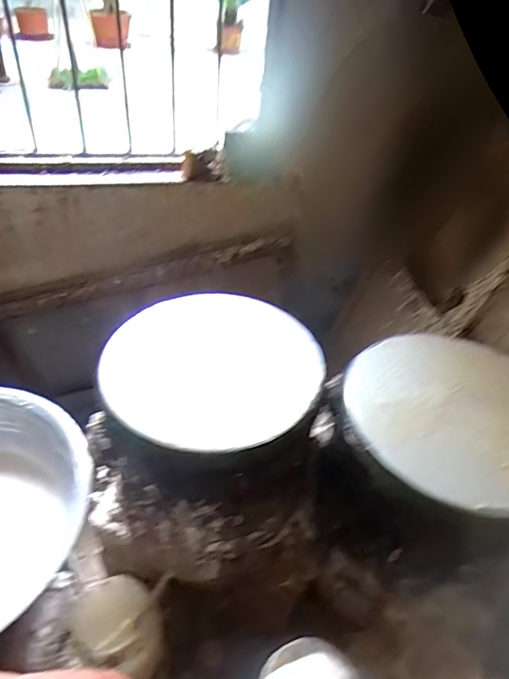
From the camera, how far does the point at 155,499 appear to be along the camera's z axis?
0.800m

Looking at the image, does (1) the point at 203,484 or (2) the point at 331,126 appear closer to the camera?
(1) the point at 203,484

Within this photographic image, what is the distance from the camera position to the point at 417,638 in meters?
0.799

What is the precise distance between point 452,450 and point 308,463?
0.239m

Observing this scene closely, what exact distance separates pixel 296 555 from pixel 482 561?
1.211 ft

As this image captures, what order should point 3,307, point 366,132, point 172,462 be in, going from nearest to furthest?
point 172,462 → point 366,132 → point 3,307

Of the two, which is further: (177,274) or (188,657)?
(177,274)

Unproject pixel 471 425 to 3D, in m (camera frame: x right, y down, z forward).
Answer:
(0.347, 0.137, 0.761)

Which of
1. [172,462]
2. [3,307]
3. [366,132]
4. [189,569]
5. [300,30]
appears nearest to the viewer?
[172,462]

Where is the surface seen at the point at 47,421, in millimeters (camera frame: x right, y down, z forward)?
(-434, 171, 976)

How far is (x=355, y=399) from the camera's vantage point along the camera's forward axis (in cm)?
80.0

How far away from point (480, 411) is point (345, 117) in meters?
0.871

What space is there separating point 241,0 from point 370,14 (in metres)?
0.380

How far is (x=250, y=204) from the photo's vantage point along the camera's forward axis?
1.448 metres

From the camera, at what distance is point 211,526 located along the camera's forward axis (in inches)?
31.97

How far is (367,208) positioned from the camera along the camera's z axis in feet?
4.562

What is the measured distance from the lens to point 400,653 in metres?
0.824

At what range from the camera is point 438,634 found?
774 millimetres

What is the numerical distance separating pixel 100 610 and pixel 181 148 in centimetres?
125.5

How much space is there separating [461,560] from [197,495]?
42.9 cm

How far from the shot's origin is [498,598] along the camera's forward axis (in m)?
0.721

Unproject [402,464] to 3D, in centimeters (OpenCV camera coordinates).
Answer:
(22.1, 18.5, 70.7)

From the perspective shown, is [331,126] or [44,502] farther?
[331,126]
